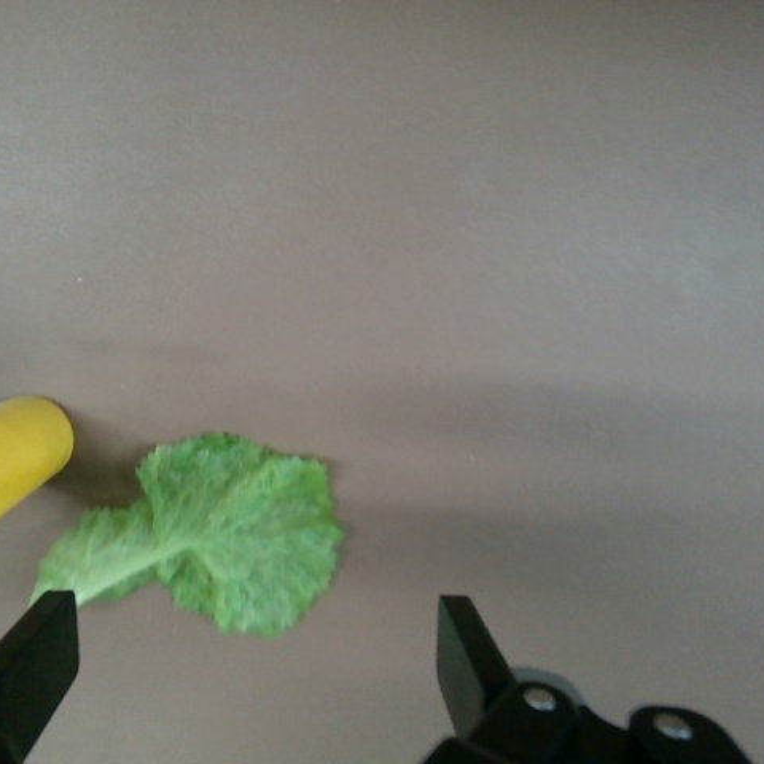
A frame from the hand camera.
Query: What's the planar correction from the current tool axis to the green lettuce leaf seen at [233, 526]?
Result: 25 mm to the left, then 34 mm down
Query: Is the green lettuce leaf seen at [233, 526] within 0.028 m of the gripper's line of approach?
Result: nope
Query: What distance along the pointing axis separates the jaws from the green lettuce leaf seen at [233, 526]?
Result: 161 mm
